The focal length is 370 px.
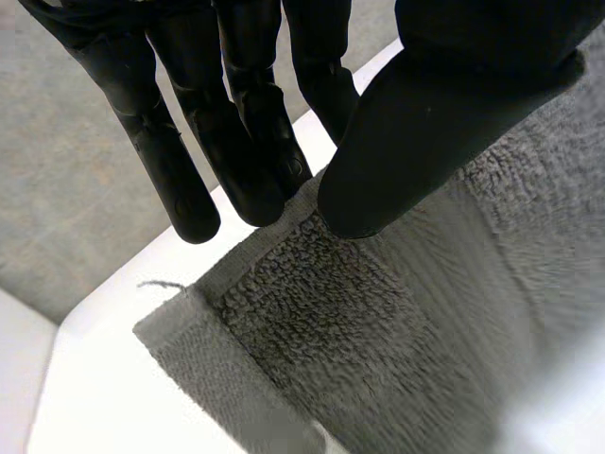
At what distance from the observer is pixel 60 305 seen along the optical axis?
686mm

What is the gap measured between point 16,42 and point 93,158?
0.626ft

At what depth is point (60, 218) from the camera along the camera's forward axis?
64.5 cm

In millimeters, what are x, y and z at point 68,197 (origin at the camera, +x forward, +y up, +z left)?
(641, 57, 409)

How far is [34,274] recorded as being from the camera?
2.149ft

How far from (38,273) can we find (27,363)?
175 mm

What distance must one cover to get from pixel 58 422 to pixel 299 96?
26.10 inches

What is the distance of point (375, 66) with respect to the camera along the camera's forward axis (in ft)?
2.506

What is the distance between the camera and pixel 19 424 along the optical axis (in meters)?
0.455

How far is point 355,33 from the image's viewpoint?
775 millimetres

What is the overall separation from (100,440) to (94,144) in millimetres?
471

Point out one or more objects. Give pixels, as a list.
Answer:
- towel (397, 340)

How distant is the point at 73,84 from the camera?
59.5cm

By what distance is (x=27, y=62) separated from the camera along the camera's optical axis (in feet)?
1.847

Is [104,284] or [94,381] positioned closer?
[94,381]

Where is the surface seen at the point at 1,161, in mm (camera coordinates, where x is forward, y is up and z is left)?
(586, 110, 481)

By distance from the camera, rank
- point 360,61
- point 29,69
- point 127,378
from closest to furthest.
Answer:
1. point 127,378
2. point 29,69
3. point 360,61
